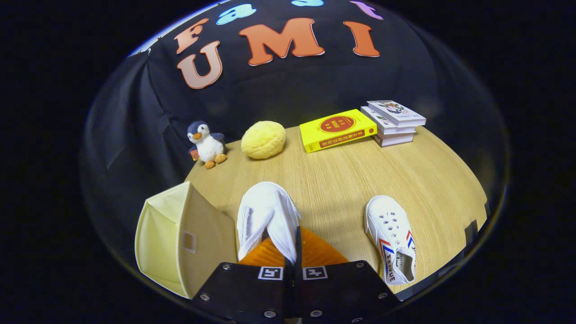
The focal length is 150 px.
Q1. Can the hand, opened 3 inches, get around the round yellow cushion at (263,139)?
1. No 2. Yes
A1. 1

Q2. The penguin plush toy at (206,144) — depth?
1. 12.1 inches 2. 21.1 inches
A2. 2

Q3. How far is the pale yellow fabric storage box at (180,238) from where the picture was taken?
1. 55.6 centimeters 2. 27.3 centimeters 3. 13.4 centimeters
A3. 3

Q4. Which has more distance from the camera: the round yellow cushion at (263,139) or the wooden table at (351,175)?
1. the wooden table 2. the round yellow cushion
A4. 2

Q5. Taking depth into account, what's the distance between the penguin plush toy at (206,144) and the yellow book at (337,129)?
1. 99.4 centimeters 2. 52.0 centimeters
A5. 2

